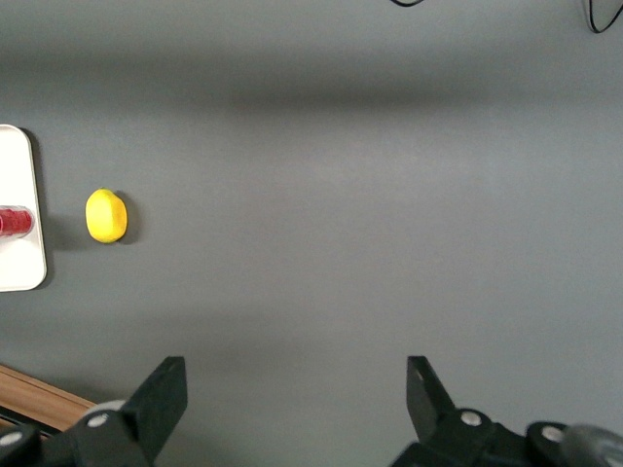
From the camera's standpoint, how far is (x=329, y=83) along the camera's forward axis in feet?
1.853

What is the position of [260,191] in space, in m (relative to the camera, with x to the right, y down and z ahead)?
(-0.086, -0.059, 0.580)

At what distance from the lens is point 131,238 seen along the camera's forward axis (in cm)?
58.5

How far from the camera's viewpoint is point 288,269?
595mm

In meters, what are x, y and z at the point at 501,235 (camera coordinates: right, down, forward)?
(0.282, 0.008, 0.594)

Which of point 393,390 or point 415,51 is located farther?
point 393,390

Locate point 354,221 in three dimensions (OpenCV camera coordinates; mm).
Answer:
(57, -14, 588)

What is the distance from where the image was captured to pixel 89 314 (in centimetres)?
59.9

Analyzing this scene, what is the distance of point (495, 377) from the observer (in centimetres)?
62.4

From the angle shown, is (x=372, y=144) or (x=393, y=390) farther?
(x=393, y=390)

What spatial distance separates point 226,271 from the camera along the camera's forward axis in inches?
23.38

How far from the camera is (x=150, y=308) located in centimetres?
59.9

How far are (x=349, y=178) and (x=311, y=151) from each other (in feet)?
0.229

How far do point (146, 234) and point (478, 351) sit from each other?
1.796ft

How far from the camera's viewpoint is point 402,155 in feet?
1.895

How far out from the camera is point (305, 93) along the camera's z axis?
0.566m

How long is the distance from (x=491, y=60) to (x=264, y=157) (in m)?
0.360

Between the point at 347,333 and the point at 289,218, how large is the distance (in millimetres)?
203

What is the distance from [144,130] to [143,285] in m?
0.232

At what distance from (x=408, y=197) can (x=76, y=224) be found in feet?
1.638
